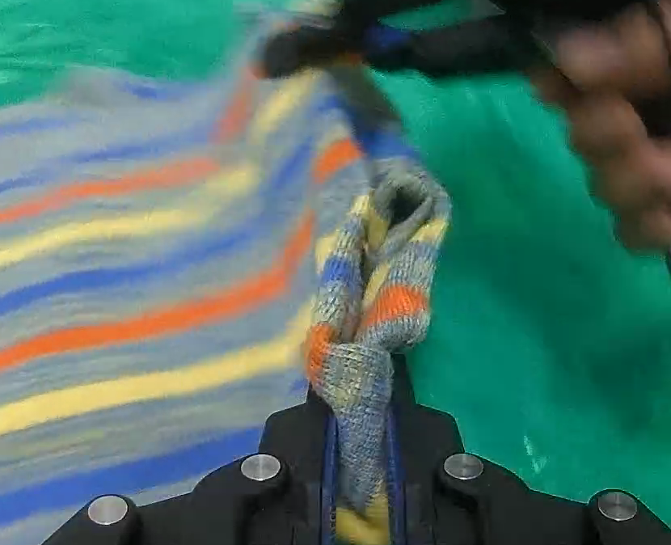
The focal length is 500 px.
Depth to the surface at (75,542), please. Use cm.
Somewhere near 5.6 cm.
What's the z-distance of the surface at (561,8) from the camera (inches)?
Somewhere near 4.4 in.
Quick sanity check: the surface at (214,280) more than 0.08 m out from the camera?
yes
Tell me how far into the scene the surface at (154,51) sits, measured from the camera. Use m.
Roughly 0.314 m.
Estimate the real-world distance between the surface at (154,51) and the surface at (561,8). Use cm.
My estimate is 29.2 cm.
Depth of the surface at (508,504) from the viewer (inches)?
Close to 2.7 in.
